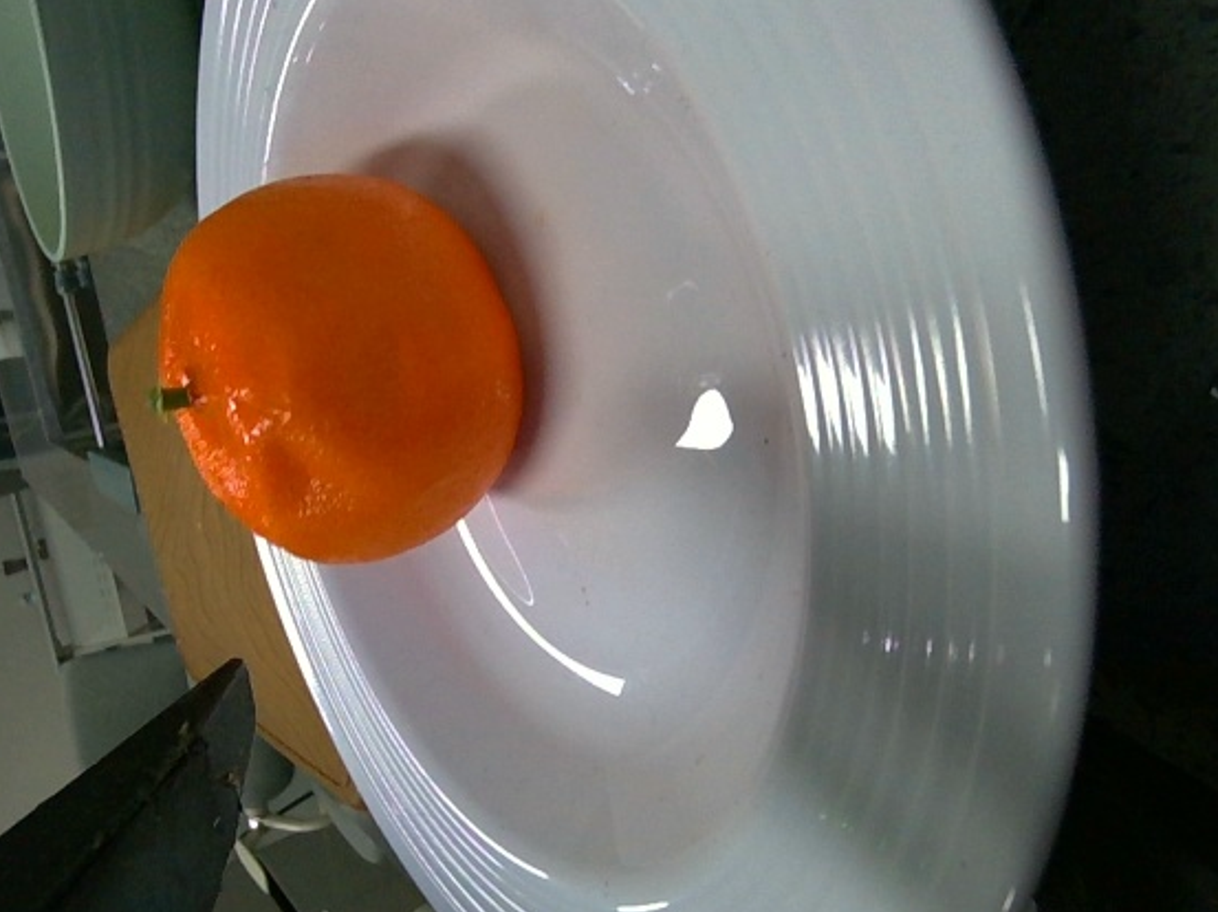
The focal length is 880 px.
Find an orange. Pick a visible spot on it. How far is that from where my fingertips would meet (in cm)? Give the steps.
Where the fingertips would meet: pixel (592, 684), depth ≈ 10.0 cm
Orange: pixel (338, 338), depth ≈ 14.0 cm
Forward = object depth − fingertip depth = 14.0 − 10.0 = 4.0 cm
Right of the fingertips ≈ -3.7 cm
Down from the fingertips ≈ -4.6 cm
Distance = √(forward² + right² + down²) = √(4.0² + (-3.7)² + (-4.6)²) = 7.1 cm
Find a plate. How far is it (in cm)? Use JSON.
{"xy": [710, 723], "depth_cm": 13.3}
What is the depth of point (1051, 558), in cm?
6.5
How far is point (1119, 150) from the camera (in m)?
0.080
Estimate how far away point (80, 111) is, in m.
0.239
